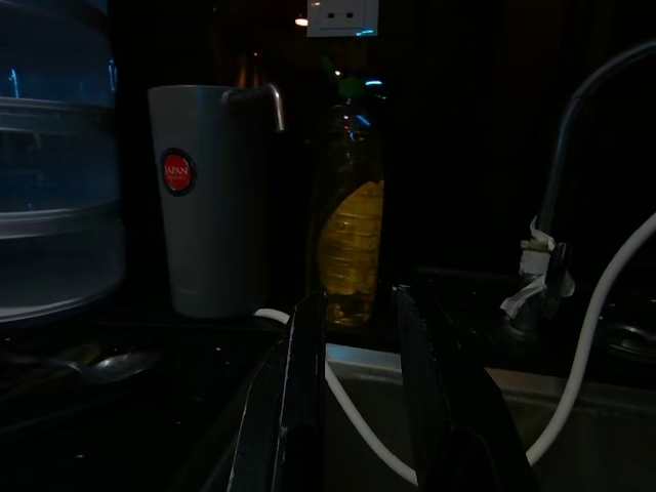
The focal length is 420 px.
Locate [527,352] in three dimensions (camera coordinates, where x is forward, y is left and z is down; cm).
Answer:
(41.0, -19.7, 11.3)

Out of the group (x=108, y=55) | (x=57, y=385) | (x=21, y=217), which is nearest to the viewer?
(x=57, y=385)

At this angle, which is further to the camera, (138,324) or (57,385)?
(138,324)

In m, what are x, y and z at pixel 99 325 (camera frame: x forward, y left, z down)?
(0.409, 0.231, 0.086)

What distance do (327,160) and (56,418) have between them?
31.1cm

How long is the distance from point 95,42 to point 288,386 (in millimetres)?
515

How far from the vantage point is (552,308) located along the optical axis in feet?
1.220

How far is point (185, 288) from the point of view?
0.430 metres

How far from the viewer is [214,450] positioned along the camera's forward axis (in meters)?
0.289

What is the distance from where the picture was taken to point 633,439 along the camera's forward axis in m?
0.366

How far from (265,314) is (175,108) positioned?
0.226 meters

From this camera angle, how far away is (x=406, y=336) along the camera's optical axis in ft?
0.318

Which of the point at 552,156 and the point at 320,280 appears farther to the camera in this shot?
the point at 320,280

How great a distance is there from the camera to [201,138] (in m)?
0.384

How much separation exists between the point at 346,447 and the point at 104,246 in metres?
0.366

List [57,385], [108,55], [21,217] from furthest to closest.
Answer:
[108,55], [21,217], [57,385]

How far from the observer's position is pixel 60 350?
0.359 meters

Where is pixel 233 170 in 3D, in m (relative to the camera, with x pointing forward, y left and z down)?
(0.398, 0.094, -0.066)

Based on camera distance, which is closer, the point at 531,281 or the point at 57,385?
the point at 57,385

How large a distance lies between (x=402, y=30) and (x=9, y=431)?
48.2 cm

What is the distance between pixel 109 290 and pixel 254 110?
26.3cm

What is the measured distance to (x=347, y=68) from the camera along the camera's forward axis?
460mm

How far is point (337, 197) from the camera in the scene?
0.437m
